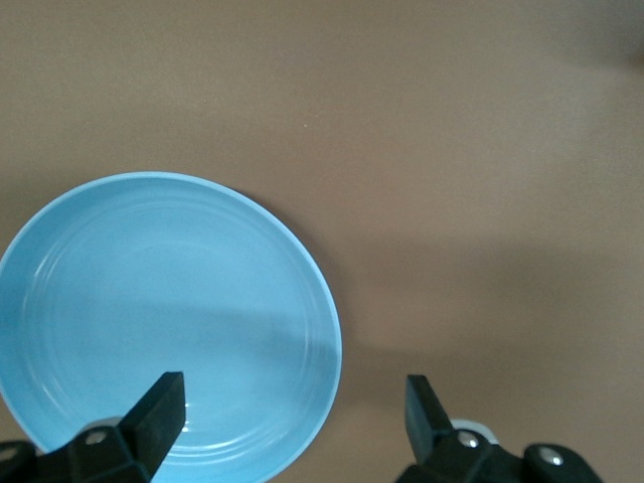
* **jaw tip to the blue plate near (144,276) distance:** 0.12 meters
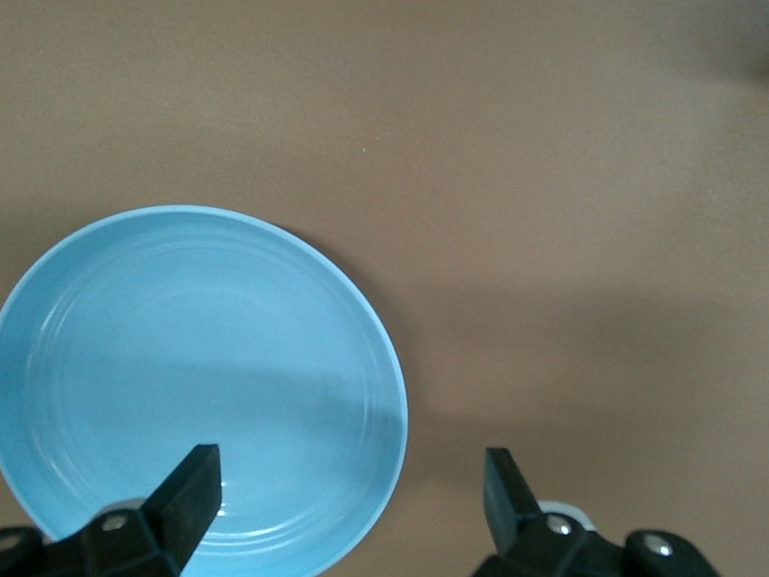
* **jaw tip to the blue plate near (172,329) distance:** 0.12 meters
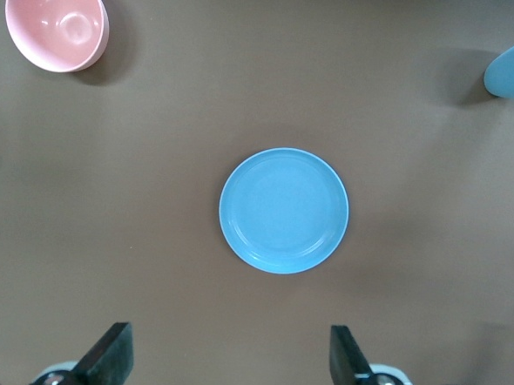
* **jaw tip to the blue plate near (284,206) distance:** 0.38 meters
